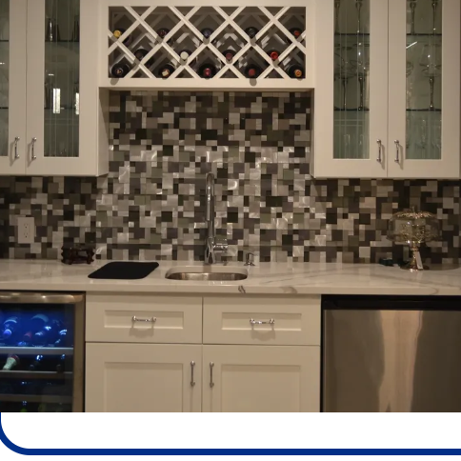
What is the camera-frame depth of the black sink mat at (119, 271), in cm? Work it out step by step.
Opposite edges: (88, 276), (159, 264)
Physical size parallel to the image plane ≈ 31.3 cm
Size in the image = √((159 - 88)² + (276 - 264)²) = 72 px
Focal length ≈ 650 px
Distance from the camera = focal length · physical size / size in the image = 650 · 31.3 / 72 = 282.6 cm
